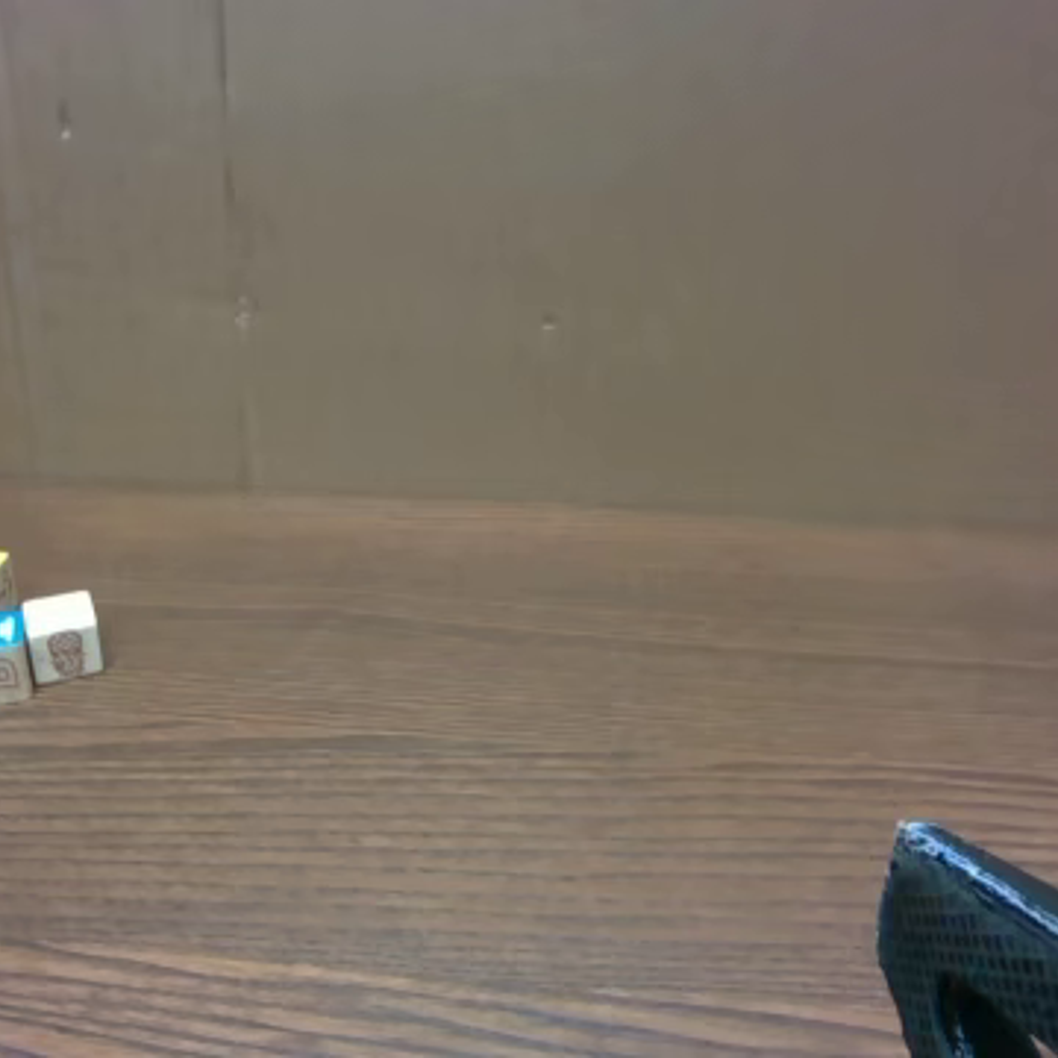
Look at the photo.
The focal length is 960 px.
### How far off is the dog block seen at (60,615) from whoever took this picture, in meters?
Its depth is about 0.441 m.

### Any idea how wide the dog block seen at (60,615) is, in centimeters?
3.2 cm

